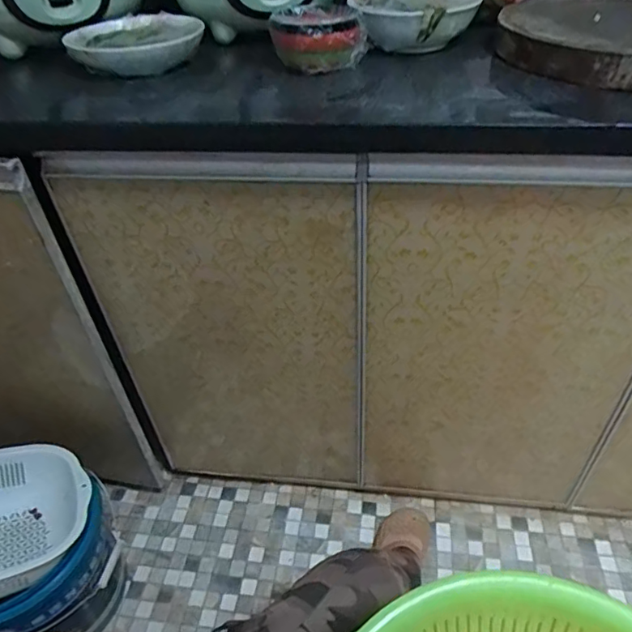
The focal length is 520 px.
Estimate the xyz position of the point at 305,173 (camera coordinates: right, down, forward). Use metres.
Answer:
(-0.012, -0.166, 0.601)

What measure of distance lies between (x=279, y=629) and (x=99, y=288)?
0.561 metres

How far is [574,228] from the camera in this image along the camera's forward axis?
23.73 inches

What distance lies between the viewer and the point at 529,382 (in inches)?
31.03

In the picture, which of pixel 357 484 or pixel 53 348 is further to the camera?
pixel 357 484

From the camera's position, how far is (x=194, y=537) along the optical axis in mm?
1053

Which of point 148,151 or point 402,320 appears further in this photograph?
point 402,320

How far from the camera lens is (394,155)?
563mm

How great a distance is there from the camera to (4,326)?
0.913 metres

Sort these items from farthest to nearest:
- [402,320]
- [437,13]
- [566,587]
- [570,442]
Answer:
[570,442], [402,320], [437,13], [566,587]

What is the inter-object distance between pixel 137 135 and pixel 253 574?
0.804 metres

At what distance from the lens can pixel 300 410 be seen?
0.936 m

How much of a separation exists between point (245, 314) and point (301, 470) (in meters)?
0.460

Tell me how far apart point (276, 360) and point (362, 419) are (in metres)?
0.197

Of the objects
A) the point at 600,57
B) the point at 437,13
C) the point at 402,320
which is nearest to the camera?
the point at 600,57

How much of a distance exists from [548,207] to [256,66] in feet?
1.357

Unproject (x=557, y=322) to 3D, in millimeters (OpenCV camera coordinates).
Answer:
(330, 9, 697)

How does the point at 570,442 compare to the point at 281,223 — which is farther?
the point at 570,442

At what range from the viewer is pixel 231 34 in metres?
0.777

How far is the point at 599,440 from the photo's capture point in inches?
33.63

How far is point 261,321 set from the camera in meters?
0.778

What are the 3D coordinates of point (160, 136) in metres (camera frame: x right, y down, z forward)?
(-0.186, -0.215, 0.620)

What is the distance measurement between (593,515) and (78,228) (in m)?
1.058
